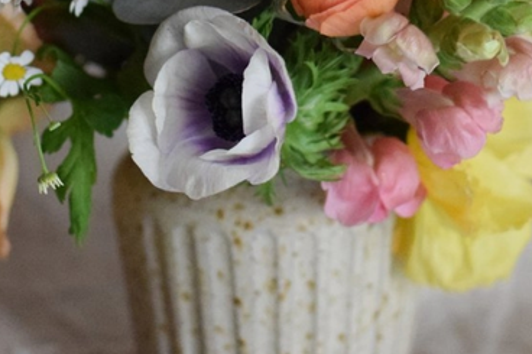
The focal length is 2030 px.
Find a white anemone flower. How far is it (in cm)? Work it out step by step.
Location: (210, 106)
Opposite edges: (198, 197), (223, 12)
Size in the image = sqrt((223 - 198)^2 + (197 - 12)^2) = 187 px
Actual size: about 5.6 cm
Distance from the camera = focal length * actual size / size in the image = 2030 * 5.6 / 187 = 60.8 cm
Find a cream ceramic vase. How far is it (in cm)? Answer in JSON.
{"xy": [260, 308], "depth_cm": 67.2}
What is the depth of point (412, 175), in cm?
65.2
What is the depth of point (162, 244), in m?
0.680
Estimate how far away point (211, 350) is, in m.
0.685
